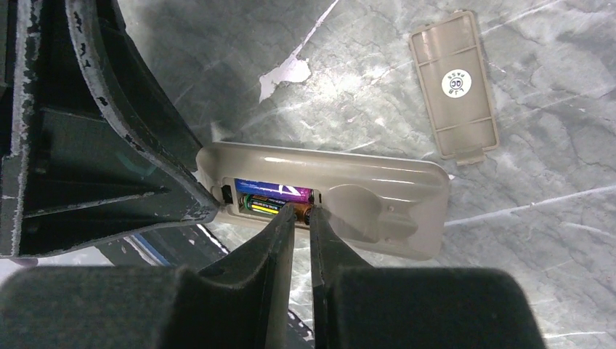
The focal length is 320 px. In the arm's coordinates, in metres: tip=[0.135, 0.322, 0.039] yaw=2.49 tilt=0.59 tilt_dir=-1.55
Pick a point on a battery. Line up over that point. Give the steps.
Battery: pixel (296, 194)
Where the gripper would land: (323, 187)
Gap right in the image ≈ -0.006 m
Gap up in the image ≈ 0.006 m, ignoring height (the point only appears below the landing spot because of the viewpoint)
Image right, in the arm's axes = (cos(yaw), sin(yaw)) = (cos(2.49), sin(2.49)) = (-0.795, 0.606)
Image up, in the arm's axes = (-sin(yaw), cos(yaw)) = (-0.606, -0.795)
Move = gap right × image right + gap up × image up = -0.006 × (-0.795, 0.606) + 0.006 × (-0.606, -0.795) = (0.001, -0.008) m
New position = tip + move = (0.135, 0.322) + (0.001, -0.008) = (0.136, 0.314) m
Distance to move = √(0.001² + (-0.008)²) = 0.008 m
Already lined up (within 0.02 m)? 0.008 < 0.02, so yes
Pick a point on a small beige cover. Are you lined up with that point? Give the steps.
Small beige cover: pixel (445, 47)
Where the gripper would land: (323, 187)
Gap right in the image ≈ 0.052 m
Gap up in the image ≈ 0.072 m
Image right, in the arm's axes = (cos(yaw), sin(yaw)) = (cos(2.49), sin(2.49)) = (-0.795, 0.606)
Image up, in the arm's axes = (-sin(yaw), cos(yaw)) = (-0.606, -0.795)
Move = gap right × image right + gap up × image up = 0.052 × (-0.795, 0.606) + 0.072 × (-0.606, -0.795) = (-0.085, -0.026) m
New position = tip + move = (0.135, 0.322) + (-0.085, -0.026) = (0.050, 0.296) m
Distance to move = √((-0.085)² + (-0.026)²) = 0.089 m
Lined up (within 0.02 m)? 0.089 ≥ 0.02, so no
